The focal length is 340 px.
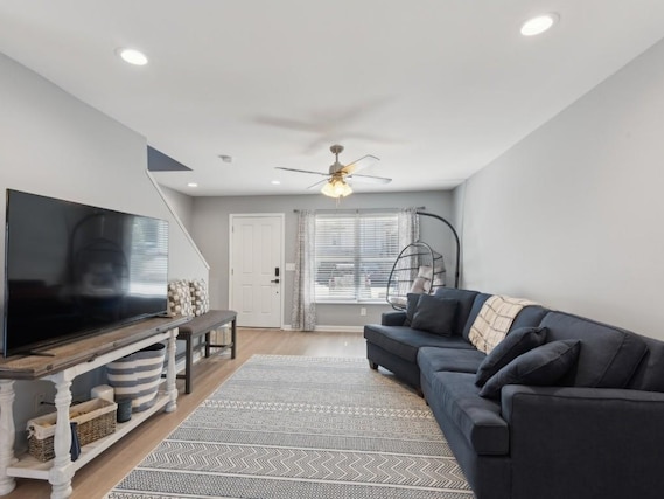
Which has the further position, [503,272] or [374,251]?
[374,251]

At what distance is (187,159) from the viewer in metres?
4.01

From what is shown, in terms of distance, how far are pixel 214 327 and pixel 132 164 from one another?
1870 mm

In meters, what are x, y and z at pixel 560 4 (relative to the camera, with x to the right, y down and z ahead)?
(1.04, -1.12, 1.62)

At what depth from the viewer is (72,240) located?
2.08 metres

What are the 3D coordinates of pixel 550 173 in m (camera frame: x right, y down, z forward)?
(1.84, -0.64, 2.99)

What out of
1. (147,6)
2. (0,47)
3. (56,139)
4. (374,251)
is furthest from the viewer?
(374,251)

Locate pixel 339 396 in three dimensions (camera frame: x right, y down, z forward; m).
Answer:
(0.06, 1.39, 3.26)

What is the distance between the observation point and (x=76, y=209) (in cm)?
212

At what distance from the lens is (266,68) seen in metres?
2.12

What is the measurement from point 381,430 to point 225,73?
2.76 m

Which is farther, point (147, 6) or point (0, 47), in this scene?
point (0, 47)

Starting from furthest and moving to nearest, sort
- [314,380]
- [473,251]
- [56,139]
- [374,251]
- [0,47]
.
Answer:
[374,251], [473,251], [314,380], [56,139], [0,47]

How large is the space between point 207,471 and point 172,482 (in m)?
0.20

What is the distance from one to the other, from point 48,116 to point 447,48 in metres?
2.63

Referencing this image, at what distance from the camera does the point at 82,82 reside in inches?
89.5

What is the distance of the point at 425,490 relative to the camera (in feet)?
6.50

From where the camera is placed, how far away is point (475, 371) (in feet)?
8.60

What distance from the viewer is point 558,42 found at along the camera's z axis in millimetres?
1918

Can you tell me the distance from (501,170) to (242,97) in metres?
2.98

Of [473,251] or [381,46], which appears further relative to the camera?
[473,251]

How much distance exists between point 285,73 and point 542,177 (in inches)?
94.3

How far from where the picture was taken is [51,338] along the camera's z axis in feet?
6.32
